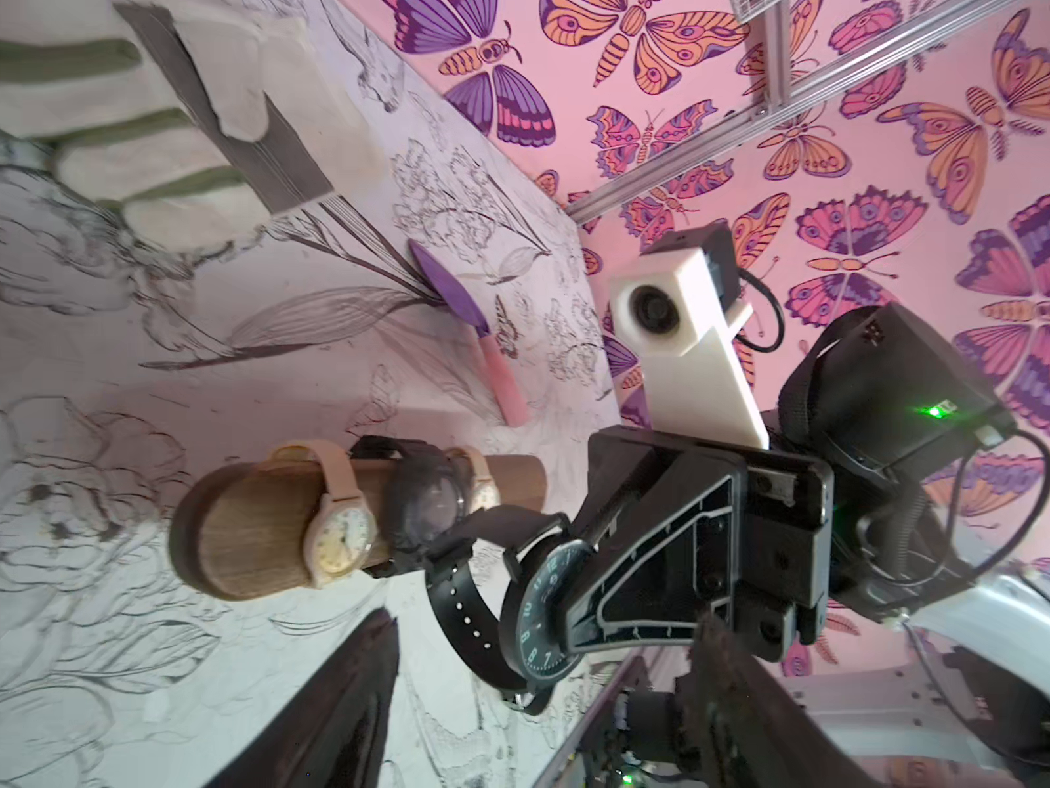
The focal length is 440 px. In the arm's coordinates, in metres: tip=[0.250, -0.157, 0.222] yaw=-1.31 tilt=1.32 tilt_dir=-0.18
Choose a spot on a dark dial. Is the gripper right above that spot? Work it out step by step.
Dark dial: at (543, 613)
Going straight down, the gripper lands at: (122, 674)
Offset right in the picture ≈ 0.031 m
Offset up in the picture ≈ 0.010 m
Picture right, in the arm's axes = (cos(yaw), sin(yaw)) = (cos(-1.31), sin(-1.31)) = (0.258, -0.966)
Picture up, in the arm's axes = (-sin(yaw), cos(yaw)) = (0.966, 0.258)
Move = offset right · picture right + offset up · picture up = 0.031 · (0.258, -0.966) + 0.010 · (0.966, 0.258) = (0.018, -0.027) m
Target = tip + move = (0.250, -0.157) + (0.018, -0.027) = (0.268, -0.184) m
Length of the move = √(0.018² + (-0.027)²) = 0.032 m
Lined up (within 0.02 m)? 0.032 ≥ 0.02, so no
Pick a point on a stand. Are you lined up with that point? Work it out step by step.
Stand: at (250, 534)
Going straight down, the gripper lands at: (122, 674)
Offset right in the picture ≈ -0.008 m, ignoring height (the point only appears right of the landing spot because of the viewpoint)
Offset up in the picture ≈ 0.040 m
Picture right, in the arm's axes = (cos(yaw), sin(yaw)) = (cos(-1.31), sin(-1.31)) = (0.258, -0.966)
Picture up, in the arm's axes = (-sin(yaw), cos(yaw)) = (0.966, 0.258)
Move = offset right · picture right + offset up · picture up = -0.008 · (0.258, -0.966) + 0.040 · (0.966, 0.258) = (0.037, 0.018) m
Target = tip + move = (0.250, -0.157) + (0.037, 0.018) = (0.287, -0.139) m
Length of the move = √(0.037² + 0.018²) = 0.041 m
Lined up (within 0.02 m)? 0.041 ≥ 0.02, so no
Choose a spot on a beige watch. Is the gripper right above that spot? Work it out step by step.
Beige watch: at (339, 540)
Going straight down, the gripper lands at: (122, 674)
Offset right in the picture ≈ 0.027 m
Offset up in the picture ≈ 0.046 m
Picture right, in the arm's axes = (cos(yaw), sin(yaw)) = (cos(-1.31), sin(-1.31)) = (0.258, -0.966)
Picture up, in the arm's axes = (-sin(yaw), cos(yaw)) = (0.966, 0.258)
Move = offset right · picture right + offset up · picture up = 0.027 · (0.258, -0.966) + 0.046 · (0.966, 0.258) = (0.051, -0.014) m
Target = tip + move = (0.250, -0.157) + (0.051, -0.014) = (0.301, -0.171) m
Length of the move = √(0.051² + (-0.014)²) = 0.053 m
Lined up (within 0.02 m)? 0.053 ≥ 0.02, so no
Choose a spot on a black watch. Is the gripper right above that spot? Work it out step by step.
Black watch: at (426, 506)
Going straight down, the gripper lands at: (122, 674)
Offset right in the picture ≈ 0.063 m
Offset up in the picture ≈ 0.069 m
Picture right, in the arm's axes = (cos(yaw), sin(yaw)) = (cos(-1.31), sin(-1.31)) = (0.258, -0.966)
Picture up, in the arm's axes = (-sin(yaw), cos(yaw)) = (0.966, 0.258)
Move = offset right · picture right + offset up · picture up = 0.063 · (0.258, -0.966) + 0.069 · (0.966, 0.258) = (0.083, -0.043) m
Target = tip + move = (0.250, -0.157) + (0.083, -0.043) = (0.333, -0.200) m
Length of the move = √(0.083² + (-0.043)²) = 0.093 m
Lined up (within 0.02 m)? 0.093 ≥ 0.02, so no
